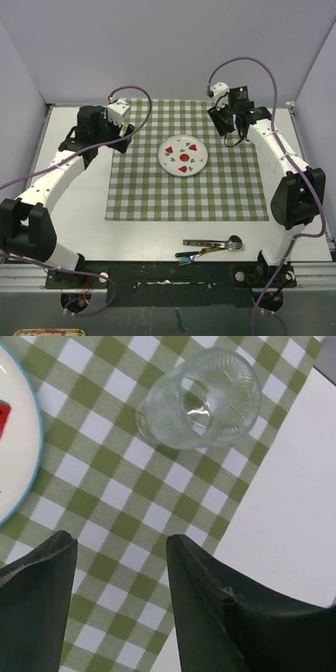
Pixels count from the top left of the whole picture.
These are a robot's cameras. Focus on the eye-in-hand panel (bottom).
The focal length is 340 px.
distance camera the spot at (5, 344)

27.5 centimetres

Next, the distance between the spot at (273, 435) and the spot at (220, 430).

14.0 centimetres

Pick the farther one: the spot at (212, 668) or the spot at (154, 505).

the spot at (154, 505)

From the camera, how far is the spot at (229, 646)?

6.7 centimetres

